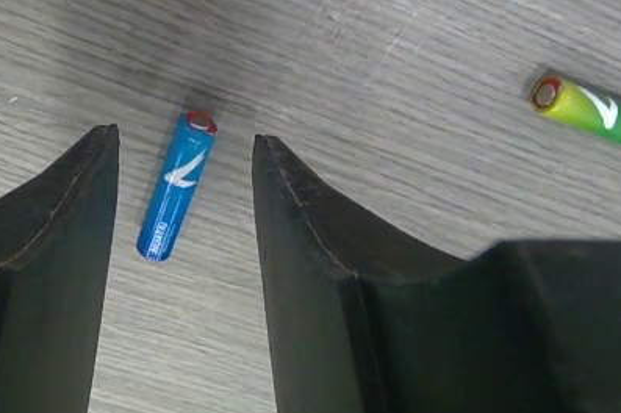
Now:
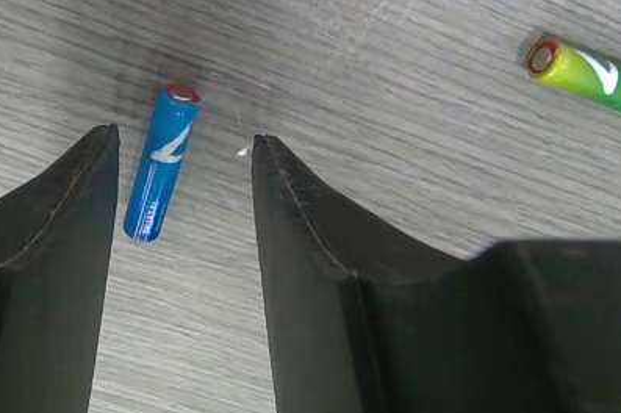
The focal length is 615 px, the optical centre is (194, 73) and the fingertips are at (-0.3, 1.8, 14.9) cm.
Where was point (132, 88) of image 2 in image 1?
[157, 119]
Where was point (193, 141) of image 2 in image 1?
[211, 167]
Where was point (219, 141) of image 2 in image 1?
[239, 169]
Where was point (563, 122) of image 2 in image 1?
[565, 153]
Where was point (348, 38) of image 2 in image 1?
[363, 73]
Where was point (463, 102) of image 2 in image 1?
[471, 133]
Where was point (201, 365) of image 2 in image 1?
[216, 381]
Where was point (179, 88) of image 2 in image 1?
[197, 117]
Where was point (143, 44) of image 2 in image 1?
[170, 78]
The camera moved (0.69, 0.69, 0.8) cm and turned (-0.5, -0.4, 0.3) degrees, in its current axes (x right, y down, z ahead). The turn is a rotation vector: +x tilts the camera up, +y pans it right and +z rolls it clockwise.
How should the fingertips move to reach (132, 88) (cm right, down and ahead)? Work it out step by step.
Match in image 1: (157, 119)
Lens distortion: small
Corrected for the turn = (157, 119) rotated by (0.5, 0.4, -0.3) degrees = (162, 114)
Shift in x = 162 - 132 = 30 px
Pixels from centre = 162 - 194 = -32 px
Depth = (focal length · move right - pixels from centre · move ahead) / shift = (615 · 0.69 - (-32) · 0.8) / 30 = (424.35 - (-25.6)) / 30 = 449.95 / 30 = 15.0 cm
Right of the camera = (x - centre x) · depth / focal length = (132 - 194) · 15.0 / 615 = -1.5 cm
Down from the camera = (y - centre y) · depth / focal length = (88 - 73) · 15.0 / 615 = 0.4 cm
Offset = (right, down, depth) - fingertips = (-1.5, 0.4, 15.0) - (-0.3, 1.8, 14.9) = (-1.2, -1.4, 0.1) cm
Is that point where the fingertips would close? maybe
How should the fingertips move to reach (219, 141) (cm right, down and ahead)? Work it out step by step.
Match in image 1: (239, 169)
Lens distortion: small
Corrected for the turn = (239, 169) rotated by (0.5, 0.4, -0.3) degrees = (244, 163)
Shift in x = 244 - 219 = 25 px
Pixels from centre = 244 - 194 = 50 px
Depth = (focal length · move right - pixels from centre · move ahead) / shift = (615 · 0.69 - 50 · 0.8) / 25 = (424.35 - 40) / 25 = 384.35 / 25 = 15.4 cm
Right of the camera = (x - centre x) · depth / focal length = (219 - 194) · 15.4 / 615 = 0.6 cm
Down from the camera = (y - centre y) · depth / focal length = (141 - 73) · 15.4 / 615 = 1.7 cm
Offset = (right, down, depth) - fingertips = (0.6, 1.7, 15.4) - (-0.3, 1.8, 14.9) = (0.9, -0.1, 0.5) cm
Is that point where the fingertips would close? yes
